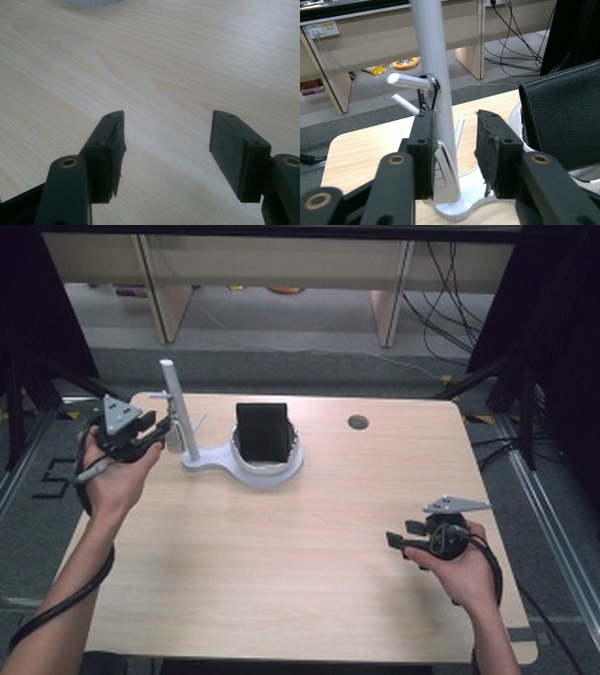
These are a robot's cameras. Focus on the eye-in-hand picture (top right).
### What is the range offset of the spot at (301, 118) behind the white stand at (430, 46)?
about 149 cm

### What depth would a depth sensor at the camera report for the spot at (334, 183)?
about 31 cm

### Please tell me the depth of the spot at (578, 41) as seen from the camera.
about 133 cm

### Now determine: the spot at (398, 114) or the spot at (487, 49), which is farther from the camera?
the spot at (487, 49)

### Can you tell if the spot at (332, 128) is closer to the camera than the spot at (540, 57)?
yes

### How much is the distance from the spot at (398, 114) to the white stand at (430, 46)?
about 152 cm

